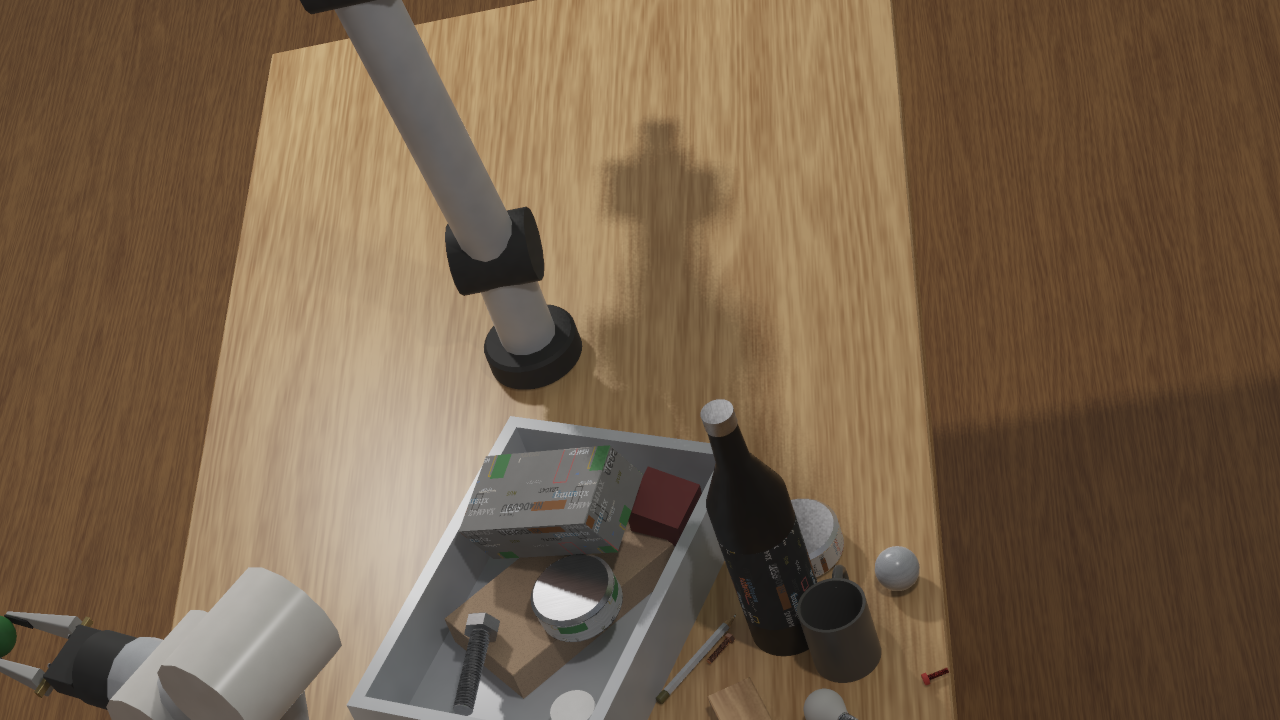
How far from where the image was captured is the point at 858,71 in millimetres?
3211

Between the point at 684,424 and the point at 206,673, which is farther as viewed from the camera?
the point at 684,424

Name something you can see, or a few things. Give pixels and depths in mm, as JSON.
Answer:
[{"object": "pencil", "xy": [694, 661], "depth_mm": 2631}]

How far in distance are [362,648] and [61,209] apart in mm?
2147

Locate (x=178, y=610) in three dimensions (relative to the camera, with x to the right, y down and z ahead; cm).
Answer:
(-48.2, 26.1, 287.0)

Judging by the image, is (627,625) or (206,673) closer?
(206,673)

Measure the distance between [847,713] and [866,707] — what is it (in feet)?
0.12

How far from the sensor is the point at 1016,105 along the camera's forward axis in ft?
14.00

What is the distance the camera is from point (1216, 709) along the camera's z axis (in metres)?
3.37

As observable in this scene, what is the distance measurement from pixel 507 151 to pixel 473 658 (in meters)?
0.83

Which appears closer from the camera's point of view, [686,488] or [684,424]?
[686,488]

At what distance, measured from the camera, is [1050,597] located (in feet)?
11.69

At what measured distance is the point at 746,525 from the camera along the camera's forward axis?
2.49m

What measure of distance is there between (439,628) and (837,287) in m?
0.58

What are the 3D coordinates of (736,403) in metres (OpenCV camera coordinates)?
(0.101, 0.045, 2.875)

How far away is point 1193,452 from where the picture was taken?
144.65 inches

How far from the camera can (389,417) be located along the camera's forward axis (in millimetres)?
2997

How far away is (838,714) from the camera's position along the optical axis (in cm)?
251.5
